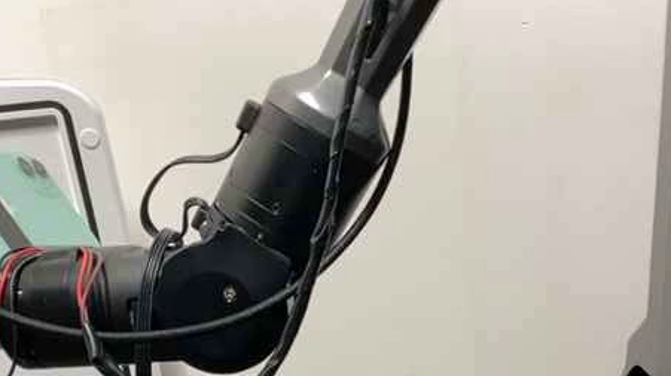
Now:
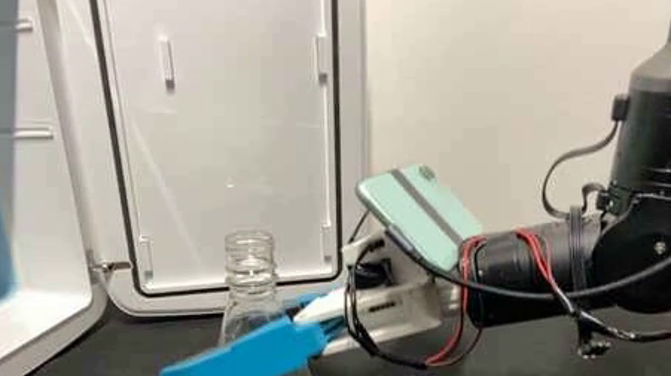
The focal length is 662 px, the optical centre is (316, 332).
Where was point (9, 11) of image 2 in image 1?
out of view
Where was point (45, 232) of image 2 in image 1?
out of view
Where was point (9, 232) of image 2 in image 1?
out of view
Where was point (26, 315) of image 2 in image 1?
out of view
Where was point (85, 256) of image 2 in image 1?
out of view
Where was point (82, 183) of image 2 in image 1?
out of view
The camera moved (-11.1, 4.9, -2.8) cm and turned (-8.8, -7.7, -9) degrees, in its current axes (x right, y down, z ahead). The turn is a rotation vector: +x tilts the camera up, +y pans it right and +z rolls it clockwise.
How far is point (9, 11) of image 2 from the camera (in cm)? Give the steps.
In image 1: out of view, so can't triangulate
Depth by eye ≈ 57.1 cm
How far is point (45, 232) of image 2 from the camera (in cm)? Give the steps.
In image 1: out of view, so can't triangulate
Depth by eye ≈ 63.7 cm
